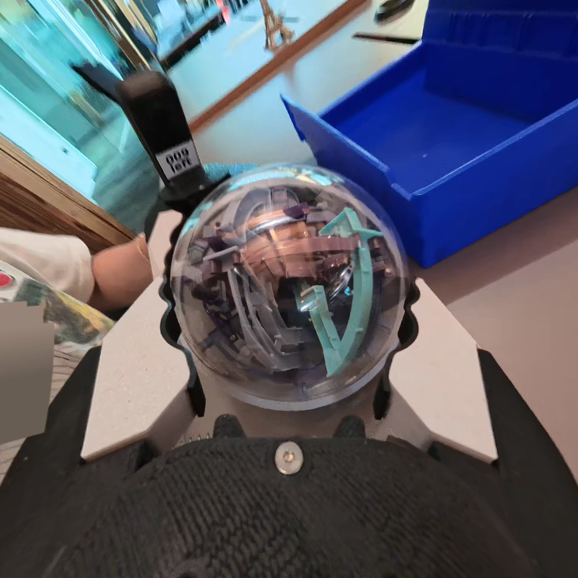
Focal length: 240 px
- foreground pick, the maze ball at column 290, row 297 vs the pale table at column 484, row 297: the maze ball
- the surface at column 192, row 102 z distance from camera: 82 centimetres
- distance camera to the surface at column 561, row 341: 16 centimetres
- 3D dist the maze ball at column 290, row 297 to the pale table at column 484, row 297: 17 centimetres
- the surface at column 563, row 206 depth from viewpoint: 20 centimetres
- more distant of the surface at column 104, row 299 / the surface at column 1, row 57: the surface at column 1, row 57
